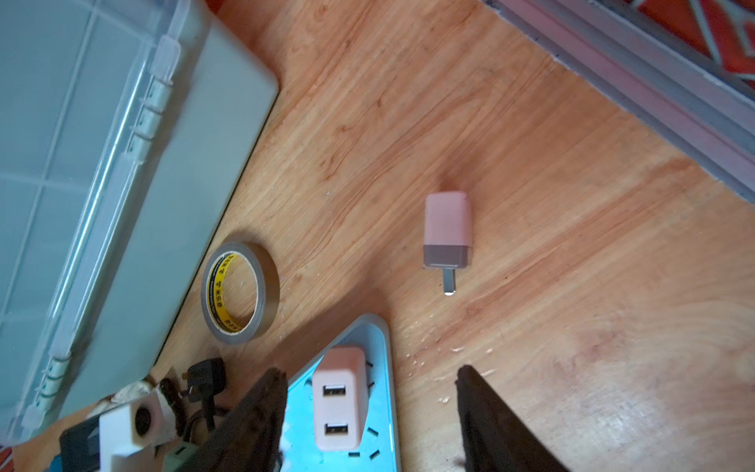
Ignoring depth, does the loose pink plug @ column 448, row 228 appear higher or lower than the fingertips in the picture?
higher
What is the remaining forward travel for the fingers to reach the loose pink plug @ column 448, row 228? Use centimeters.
8.4 cm
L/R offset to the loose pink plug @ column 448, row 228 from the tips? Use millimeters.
47 mm to the right
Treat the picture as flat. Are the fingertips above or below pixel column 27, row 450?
above
